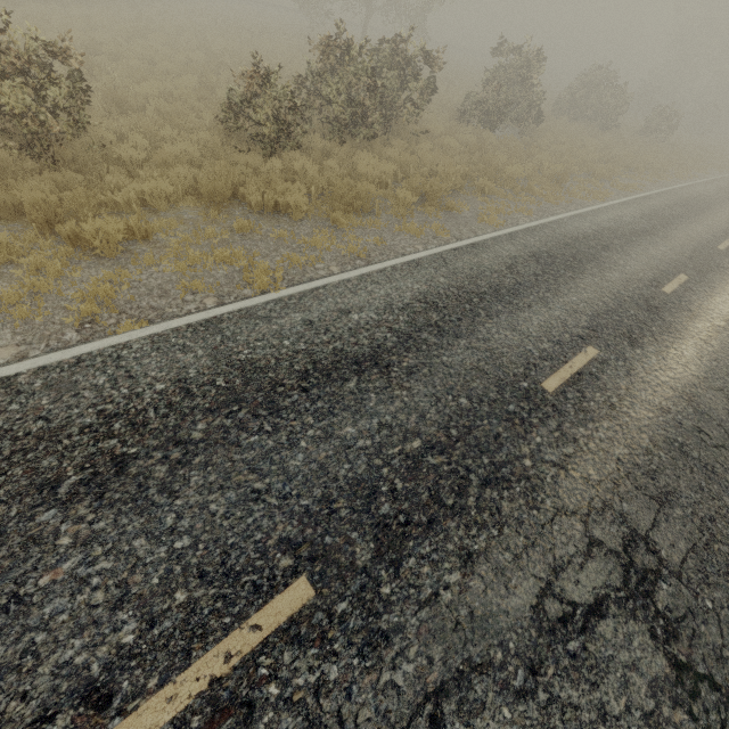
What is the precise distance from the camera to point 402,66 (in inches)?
477

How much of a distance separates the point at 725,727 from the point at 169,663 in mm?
4384

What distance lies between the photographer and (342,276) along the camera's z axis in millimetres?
6438

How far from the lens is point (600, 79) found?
2605 centimetres

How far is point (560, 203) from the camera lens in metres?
12.6

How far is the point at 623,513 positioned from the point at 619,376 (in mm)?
2567

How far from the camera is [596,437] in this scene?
15.8 feet

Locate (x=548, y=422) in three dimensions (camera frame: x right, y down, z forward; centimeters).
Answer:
(243, 76, 482)

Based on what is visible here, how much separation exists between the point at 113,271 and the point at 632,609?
7.64 metres

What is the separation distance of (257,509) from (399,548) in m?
1.33

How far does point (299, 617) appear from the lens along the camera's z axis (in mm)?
2814

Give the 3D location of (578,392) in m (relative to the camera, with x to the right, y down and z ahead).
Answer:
(3.14, 0.41, 5.36)

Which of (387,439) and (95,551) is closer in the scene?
(95,551)

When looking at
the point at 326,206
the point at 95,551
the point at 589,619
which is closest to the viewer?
the point at 95,551

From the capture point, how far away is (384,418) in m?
4.32

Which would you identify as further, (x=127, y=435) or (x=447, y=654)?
(x=127, y=435)

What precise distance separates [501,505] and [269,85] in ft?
35.8

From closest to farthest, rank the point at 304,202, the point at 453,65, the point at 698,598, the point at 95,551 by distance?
1. the point at 95,551
2. the point at 698,598
3. the point at 304,202
4. the point at 453,65

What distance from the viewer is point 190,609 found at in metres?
2.72

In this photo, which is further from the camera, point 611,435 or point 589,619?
point 611,435

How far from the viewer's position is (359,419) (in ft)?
13.9
